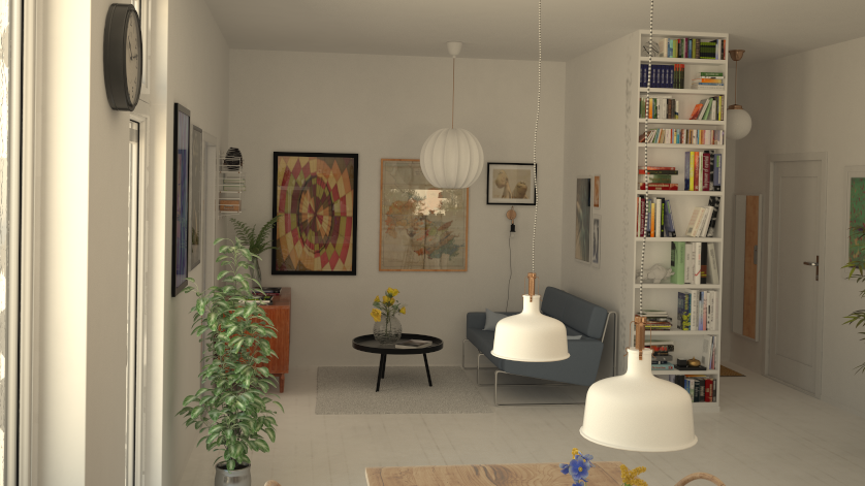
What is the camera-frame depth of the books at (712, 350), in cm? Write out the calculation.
Edge pixels: (712, 336), (712, 369)
Real size across the line of sight ≈ 26.0 cm
Size in the image = 369 − 336 = 33 px
Focal length ≈ 920 px
Depth = focal length × real size ÷ size in the image = 920 × 26.0 ÷ 33 = 724.8 cm
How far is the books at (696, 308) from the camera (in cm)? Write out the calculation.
Edge pixels: (696, 290), (695, 330)
Real size across the line of sight ≈ 30.7 cm
Size in the image = √((696 − 695)² + (330 − 290)²) = 40 px
Depth = focal length × real size ÷ size in the image = 920 × 30.7 ÷ 40 = 706.1 cm
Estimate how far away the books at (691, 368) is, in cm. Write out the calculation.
Edge pixels: (674, 367), (708, 368)
Real size across the line of sight ≈ 26.6 cm
Size in the image = √((708 − 674)² + (368 − 367)²) = 34 px
Depth = focal length × real size ÷ size in the image = 920 × 26.6 ÷ 34 = 719.8 cm
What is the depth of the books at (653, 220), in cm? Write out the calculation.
Edge pixels: (654, 198), (652, 237)
Real size across the line of sight ≈ 30.1 cm
Size in the image = √((654 − 652)² + (237 − 198)²) = 39 px
Depth = focal length × real size ÷ size in the image = 920 × 30.1 ÷ 39 = 710.1 cm
